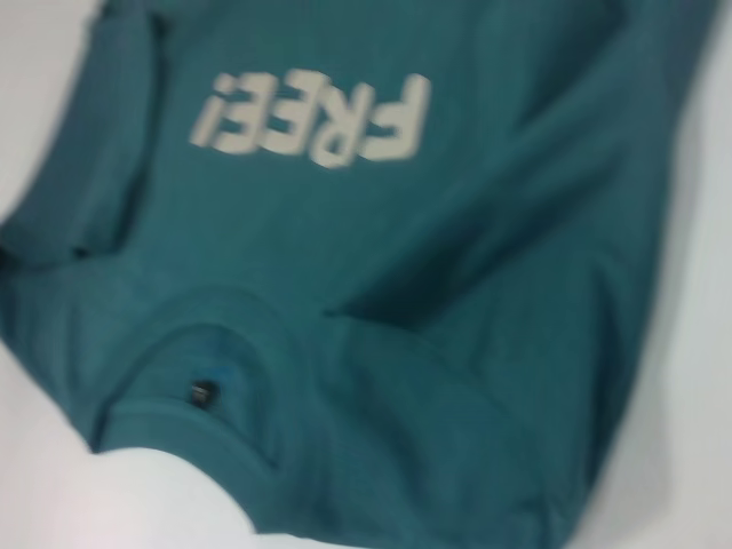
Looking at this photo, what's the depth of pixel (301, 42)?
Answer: About 443mm from the camera.
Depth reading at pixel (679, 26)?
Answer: Depth: 307mm.
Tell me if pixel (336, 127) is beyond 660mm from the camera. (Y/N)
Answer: N.
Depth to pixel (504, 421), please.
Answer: That's 302mm.
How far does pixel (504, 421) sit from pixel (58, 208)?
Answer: About 391mm.
